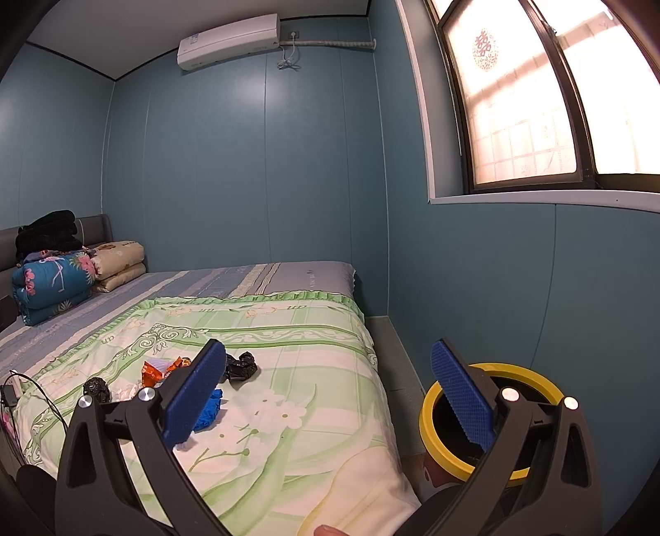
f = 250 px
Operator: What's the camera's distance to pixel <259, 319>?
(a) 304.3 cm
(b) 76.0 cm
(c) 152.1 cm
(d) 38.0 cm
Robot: (b)
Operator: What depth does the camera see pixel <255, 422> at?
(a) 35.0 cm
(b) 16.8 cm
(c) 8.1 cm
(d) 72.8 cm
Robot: (a)
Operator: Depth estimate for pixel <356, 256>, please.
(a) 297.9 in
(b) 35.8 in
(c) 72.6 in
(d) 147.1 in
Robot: (c)
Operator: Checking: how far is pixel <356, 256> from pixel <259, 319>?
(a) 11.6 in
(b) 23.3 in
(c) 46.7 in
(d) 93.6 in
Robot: (c)
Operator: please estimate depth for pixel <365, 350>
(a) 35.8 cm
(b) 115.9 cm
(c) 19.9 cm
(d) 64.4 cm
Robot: (d)
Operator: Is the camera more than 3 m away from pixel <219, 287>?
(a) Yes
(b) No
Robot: (b)
